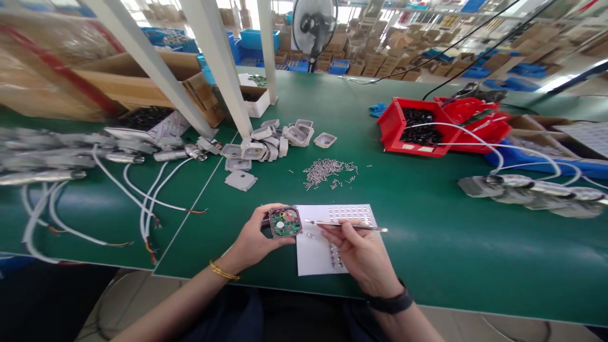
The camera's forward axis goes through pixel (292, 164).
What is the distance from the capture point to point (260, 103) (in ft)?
1.760

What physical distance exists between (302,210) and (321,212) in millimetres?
45

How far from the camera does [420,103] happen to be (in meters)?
0.519

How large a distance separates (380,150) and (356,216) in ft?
1.031

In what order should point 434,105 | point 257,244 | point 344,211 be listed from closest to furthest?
point 257,244 → point 344,211 → point 434,105

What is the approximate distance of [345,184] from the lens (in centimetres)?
40.3

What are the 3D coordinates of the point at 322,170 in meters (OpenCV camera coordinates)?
(0.087, 0.023, 0.424)

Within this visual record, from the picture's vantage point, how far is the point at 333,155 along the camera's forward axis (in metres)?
0.471

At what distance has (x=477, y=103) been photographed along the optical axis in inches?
18.20

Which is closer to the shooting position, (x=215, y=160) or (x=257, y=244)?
(x=257, y=244)

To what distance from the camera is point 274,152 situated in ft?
1.314

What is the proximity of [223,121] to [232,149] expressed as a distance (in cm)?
18.5

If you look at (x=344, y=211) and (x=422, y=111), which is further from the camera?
(x=422, y=111)

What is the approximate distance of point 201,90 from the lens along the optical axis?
406 millimetres

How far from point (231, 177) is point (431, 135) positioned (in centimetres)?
62.1

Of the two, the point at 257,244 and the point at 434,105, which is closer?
the point at 257,244

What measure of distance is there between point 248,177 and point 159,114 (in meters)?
0.371

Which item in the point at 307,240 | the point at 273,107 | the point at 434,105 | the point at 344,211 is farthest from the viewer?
the point at 273,107

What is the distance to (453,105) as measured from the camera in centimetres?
47.2

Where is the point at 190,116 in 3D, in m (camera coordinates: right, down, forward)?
(-0.274, -0.172, 0.397)

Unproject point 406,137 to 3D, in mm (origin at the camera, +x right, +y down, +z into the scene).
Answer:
(357, -115, 459)

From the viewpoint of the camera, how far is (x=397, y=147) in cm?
44.7

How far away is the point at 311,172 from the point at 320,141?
150 mm
